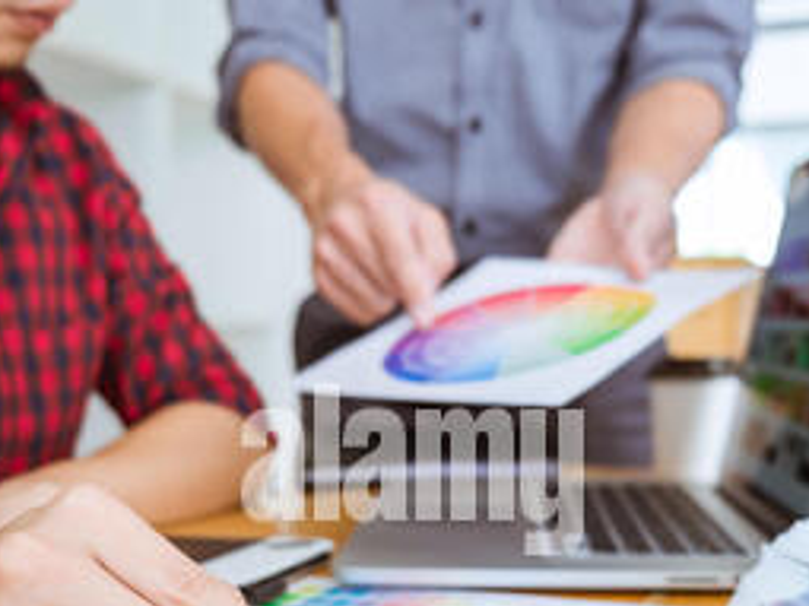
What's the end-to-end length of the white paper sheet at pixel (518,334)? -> about 9.6 inches
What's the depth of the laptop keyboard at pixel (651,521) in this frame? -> about 32.2 inches
